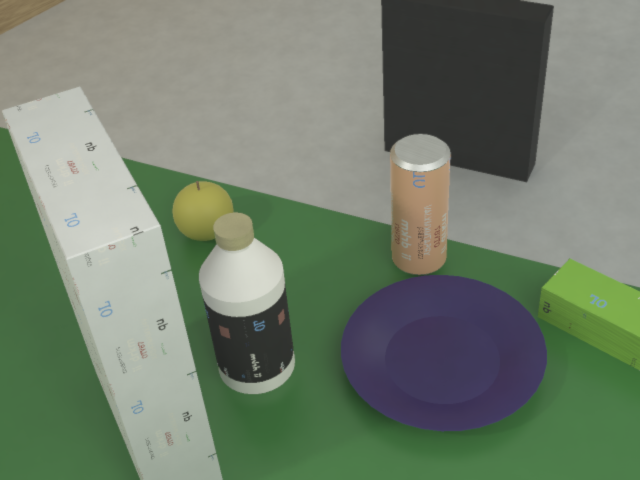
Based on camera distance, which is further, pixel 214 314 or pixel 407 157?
pixel 407 157

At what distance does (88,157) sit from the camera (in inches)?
22.88

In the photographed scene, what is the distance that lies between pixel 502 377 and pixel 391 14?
5.401 ft

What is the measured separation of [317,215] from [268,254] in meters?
0.236

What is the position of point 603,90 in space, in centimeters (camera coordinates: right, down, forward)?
(84.7, -44.7, 272.8)

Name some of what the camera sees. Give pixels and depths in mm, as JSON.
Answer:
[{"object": "bottle", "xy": [247, 308], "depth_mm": 715}, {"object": "plate", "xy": [443, 353], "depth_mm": 800}]

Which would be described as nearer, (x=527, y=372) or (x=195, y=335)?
(x=527, y=372)

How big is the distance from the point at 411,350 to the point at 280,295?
0.144 meters

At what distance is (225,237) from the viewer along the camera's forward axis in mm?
691

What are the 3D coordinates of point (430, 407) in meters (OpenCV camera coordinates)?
(0.091, 0.138, 0.755)

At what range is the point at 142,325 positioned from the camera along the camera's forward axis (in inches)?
22.40

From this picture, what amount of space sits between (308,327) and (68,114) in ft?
1.044

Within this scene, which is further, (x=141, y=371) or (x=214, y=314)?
(x=214, y=314)

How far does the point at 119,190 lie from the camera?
1.818 feet

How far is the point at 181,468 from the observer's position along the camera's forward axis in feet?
2.209

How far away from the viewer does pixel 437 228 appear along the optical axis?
2.754 ft

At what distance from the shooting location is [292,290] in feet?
2.872

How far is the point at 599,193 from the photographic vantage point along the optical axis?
2383 mm
